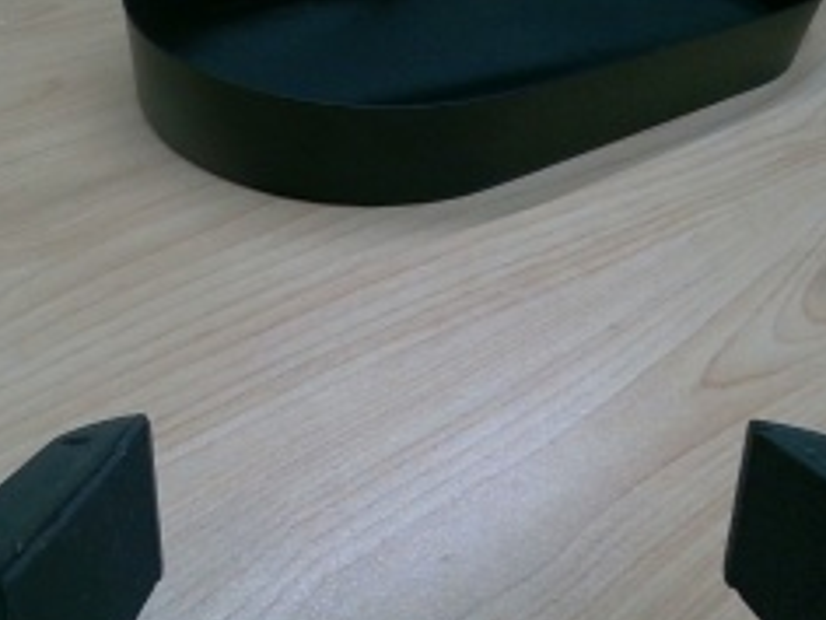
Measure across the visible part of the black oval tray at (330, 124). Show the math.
Physical size ≈ 20.6 cm
Opposite edges: (141, 99), (719, 99)
Size in pixels = 719 - 141 = 578 px
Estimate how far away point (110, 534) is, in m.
0.08
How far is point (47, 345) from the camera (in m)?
0.18
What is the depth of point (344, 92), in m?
0.27
